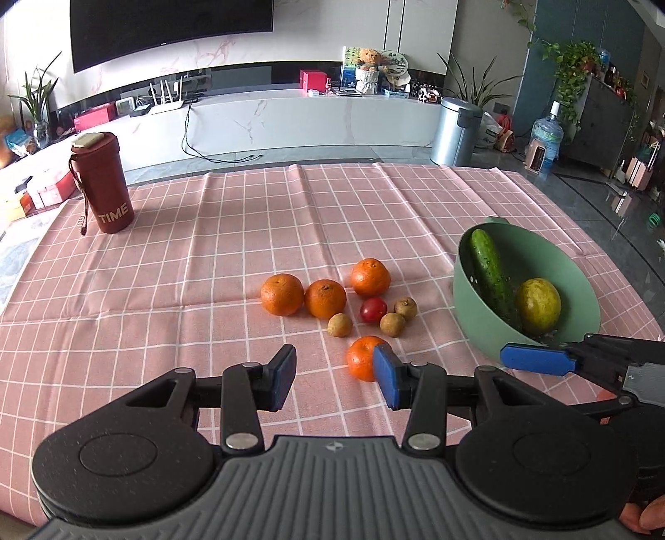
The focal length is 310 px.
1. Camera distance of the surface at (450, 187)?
about 576 millimetres
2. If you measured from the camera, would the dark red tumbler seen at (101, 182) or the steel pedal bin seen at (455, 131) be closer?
the dark red tumbler
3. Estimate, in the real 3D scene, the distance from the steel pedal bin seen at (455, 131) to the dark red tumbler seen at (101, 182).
about 1621 millimetres
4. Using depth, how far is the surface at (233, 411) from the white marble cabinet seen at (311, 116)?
about 1731 millimetres
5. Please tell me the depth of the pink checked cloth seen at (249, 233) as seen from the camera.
about 424 millimetres
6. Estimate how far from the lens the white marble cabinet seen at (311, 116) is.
about 1538 millimetres
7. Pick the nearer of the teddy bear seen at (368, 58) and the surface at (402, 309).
the surface at (402, 309)
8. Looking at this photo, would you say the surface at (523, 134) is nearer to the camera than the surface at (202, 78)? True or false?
false
